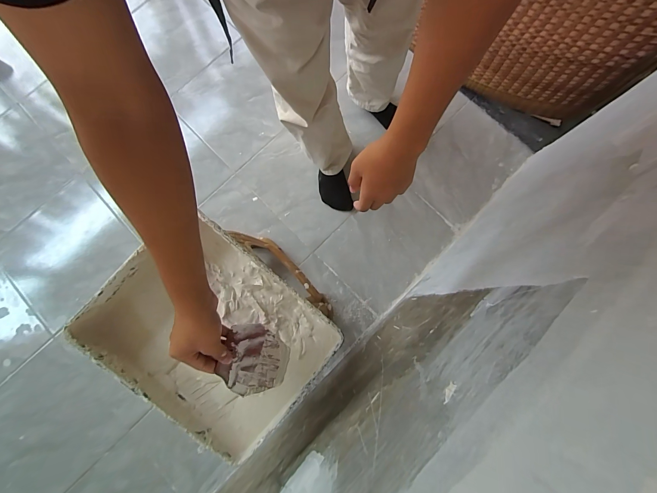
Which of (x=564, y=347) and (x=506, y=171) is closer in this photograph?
(x=564, y=347)

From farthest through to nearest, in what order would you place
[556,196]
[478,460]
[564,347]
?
[556,196] → [564,347] → [478,460]

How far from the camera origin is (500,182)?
3.336 feet

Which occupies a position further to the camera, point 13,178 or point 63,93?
point 13,178

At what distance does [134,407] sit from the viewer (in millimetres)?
908

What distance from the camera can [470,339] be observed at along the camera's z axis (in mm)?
368

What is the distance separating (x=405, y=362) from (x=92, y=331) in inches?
19.63

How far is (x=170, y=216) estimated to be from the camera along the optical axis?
31.7 cm

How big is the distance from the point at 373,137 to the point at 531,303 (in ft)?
2.861

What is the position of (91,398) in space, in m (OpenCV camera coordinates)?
(-0.721, 0.461, 0.903)

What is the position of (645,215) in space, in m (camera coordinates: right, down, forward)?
(0.307, -0.030, 0.287)

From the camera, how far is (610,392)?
0.176 meters

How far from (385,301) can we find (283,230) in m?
0.411

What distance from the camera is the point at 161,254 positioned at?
32.6 cm

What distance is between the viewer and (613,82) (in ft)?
2.660

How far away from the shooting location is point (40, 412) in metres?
0.889

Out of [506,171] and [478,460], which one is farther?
[506,171]

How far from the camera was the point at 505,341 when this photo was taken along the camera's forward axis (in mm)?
306

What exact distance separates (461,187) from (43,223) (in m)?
1.444

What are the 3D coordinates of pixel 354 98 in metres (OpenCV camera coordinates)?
(0.087, -0.496, 0.993)

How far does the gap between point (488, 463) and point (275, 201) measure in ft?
3.021

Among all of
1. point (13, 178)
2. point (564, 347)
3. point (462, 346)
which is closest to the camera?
point (564, 347)

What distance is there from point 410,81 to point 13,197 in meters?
1.374
